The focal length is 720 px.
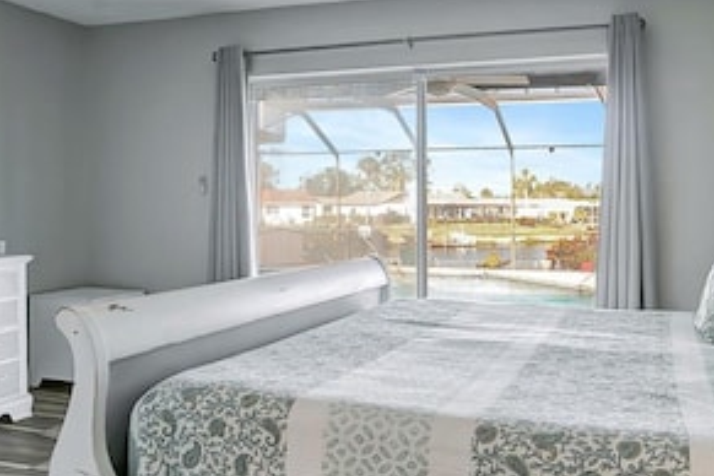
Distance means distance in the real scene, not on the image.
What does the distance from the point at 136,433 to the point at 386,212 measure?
3.23m

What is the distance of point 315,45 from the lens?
4853 millimetres

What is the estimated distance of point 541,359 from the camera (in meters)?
2.20

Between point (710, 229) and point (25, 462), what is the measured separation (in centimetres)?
378

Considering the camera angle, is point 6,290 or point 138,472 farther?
point 6,290

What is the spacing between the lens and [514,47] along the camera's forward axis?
14.1ft

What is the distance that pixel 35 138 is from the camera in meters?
5.19

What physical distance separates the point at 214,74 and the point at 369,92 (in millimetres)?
1142

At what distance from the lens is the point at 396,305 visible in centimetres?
327

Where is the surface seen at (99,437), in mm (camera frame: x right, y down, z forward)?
(-620, 488, 1813)

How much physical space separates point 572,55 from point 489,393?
9.83 ft

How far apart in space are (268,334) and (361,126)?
2.65 metres

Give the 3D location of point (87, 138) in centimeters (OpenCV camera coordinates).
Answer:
(-200, -75, 558)

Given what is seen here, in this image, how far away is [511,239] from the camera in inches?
186

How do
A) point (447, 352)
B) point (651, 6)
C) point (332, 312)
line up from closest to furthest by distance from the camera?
point (447, 352) → point (332, 312) → point (651, 6)

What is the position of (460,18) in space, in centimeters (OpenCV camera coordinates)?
(66, -138, 445)

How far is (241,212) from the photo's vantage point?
16.4 ft

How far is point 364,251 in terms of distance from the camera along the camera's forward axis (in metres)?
5.02

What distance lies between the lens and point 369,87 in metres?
4.82

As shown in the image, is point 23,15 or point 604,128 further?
point 23,15

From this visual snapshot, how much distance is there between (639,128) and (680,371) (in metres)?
2.31

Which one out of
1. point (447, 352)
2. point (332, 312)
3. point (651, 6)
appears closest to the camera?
point (447, 352)

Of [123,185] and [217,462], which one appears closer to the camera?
[217,462]
